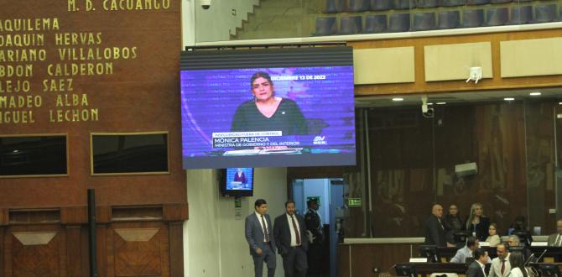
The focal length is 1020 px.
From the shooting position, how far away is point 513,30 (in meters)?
16.8

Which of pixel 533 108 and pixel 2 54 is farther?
pixel 533 108

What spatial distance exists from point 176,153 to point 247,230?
1892mm

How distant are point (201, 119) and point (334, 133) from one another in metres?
2.14

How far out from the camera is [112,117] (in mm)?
16719

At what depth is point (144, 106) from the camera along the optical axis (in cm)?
1675

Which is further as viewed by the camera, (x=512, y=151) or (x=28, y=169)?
(x=512, y=151)

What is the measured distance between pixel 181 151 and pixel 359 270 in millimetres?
5845

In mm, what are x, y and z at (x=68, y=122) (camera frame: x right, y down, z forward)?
(-3483, -268, 16688)

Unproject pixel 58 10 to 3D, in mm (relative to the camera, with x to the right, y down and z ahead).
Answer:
(-3668, -2107, 16781)

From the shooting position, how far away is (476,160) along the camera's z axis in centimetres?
2045

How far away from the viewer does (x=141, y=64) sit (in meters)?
16.8

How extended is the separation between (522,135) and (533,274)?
599cm

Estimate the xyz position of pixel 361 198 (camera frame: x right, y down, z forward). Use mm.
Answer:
(1652, 1237, 21016)

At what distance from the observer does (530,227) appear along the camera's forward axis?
19.8m

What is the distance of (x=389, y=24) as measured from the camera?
17250 millimetres

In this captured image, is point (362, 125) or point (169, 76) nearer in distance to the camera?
point (169, 76)

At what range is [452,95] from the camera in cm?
1786

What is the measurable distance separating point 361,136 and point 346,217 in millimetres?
1707

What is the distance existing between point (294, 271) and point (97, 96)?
4.81m

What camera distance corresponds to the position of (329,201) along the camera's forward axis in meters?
25.9
